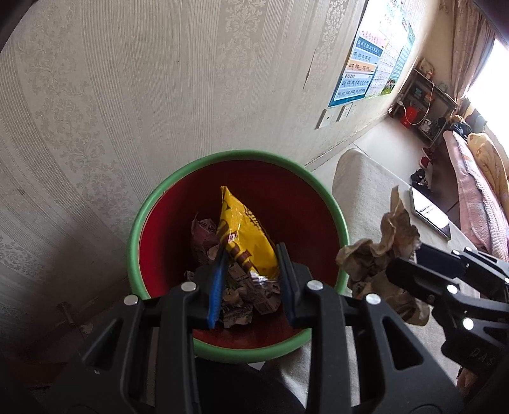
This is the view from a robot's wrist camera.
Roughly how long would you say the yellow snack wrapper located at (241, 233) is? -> around 0.053m
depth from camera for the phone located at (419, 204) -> around 0.300m
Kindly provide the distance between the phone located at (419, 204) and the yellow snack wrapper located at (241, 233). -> around 0.402m
